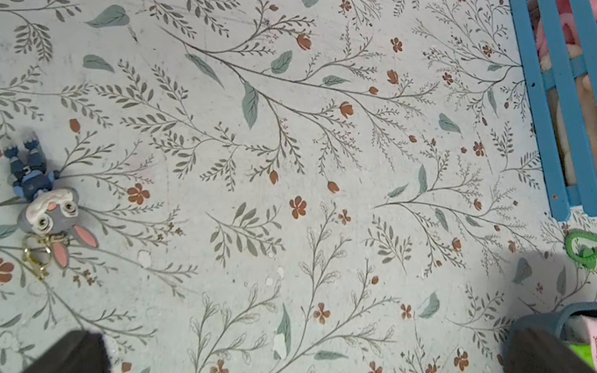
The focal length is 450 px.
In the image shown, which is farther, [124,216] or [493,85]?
[493,85]

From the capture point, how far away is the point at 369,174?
1.416 ft

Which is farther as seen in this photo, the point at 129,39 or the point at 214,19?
the point at 214,19

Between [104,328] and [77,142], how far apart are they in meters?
0.119

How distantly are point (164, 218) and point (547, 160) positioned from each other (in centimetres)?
44.8

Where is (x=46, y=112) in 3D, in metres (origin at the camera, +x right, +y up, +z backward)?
(-0.177, 0.051, -0.323)

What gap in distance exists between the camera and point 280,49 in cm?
41.5

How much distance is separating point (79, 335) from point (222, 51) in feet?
1.064

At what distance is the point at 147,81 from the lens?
0.358m

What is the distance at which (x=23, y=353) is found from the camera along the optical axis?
0.298 meters

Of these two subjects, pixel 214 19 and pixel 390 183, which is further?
pixel 390 183

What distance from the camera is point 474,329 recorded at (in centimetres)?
45.1

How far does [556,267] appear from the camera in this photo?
517 millimetres

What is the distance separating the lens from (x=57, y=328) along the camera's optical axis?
30.7 centimetres

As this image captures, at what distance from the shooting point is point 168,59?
0.369m

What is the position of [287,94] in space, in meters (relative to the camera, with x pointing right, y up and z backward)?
(-0.010, 0.082, -0.409)

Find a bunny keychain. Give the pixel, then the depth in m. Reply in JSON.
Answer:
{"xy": [50, 207], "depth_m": 0.290}

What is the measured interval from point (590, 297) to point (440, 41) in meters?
0.326
